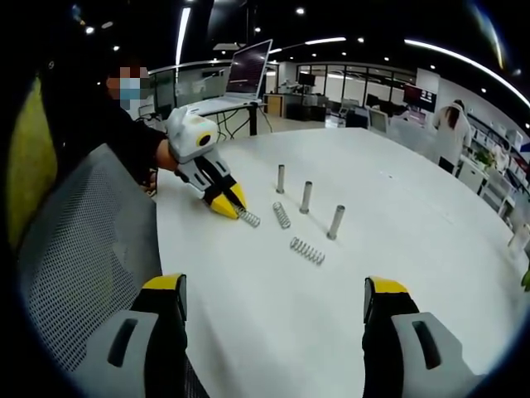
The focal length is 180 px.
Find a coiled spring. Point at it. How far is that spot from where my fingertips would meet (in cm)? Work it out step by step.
Where the fingertips would meet: at (276, 282), depth ≈ 12.5 cm
Coiled spring: at (304, 249), depth ≈ 24.0 cm
Forward = object depth − fingertip depth = 24.0 − 12.5 = 11.5 cm
Right of the fingertips ≈ 4.3 cm
Down from the fingertips ≈ 0.5 cm
Total distance = √(forward² + right² + down²) = √(11.5² + 4.3² + 0.5²) = 12.3 cm
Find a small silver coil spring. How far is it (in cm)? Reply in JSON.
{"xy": [251, 219], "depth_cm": 28.6}
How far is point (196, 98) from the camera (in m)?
4.543
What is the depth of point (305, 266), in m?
0.217
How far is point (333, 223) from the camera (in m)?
0.243
